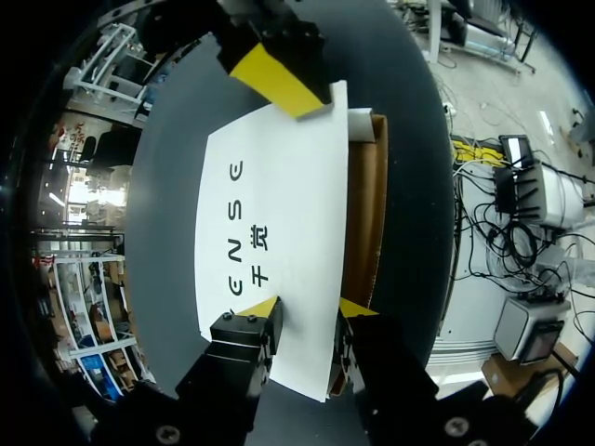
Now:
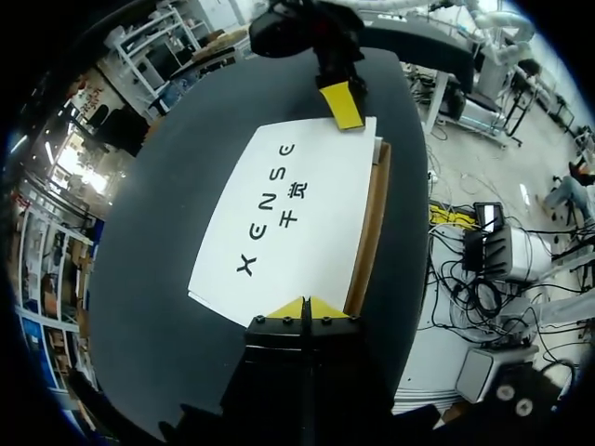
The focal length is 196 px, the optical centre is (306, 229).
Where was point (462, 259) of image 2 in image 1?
[495, 201]
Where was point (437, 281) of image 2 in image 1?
[471, 226]
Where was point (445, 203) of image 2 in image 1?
[469, 137]
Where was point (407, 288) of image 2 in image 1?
[418, 316]
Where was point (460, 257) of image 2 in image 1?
[493, 199]
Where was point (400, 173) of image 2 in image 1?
[406, 153]
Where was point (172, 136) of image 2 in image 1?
[152, 152]
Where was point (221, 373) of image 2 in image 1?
hidden
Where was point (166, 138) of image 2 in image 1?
[149, 156]
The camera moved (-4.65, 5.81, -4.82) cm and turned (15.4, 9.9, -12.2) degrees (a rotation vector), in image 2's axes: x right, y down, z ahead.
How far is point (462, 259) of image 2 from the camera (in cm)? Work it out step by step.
Same point in image 1: (495, 201)
Lens distortion: too large to triangulate
Estimated depth ≈ 69.6 cm
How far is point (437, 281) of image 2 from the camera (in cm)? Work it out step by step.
Same point in image 1: (471, 226)
Lens distortion: too large to triangulate
Estimated depth ≈ 70.7 cm
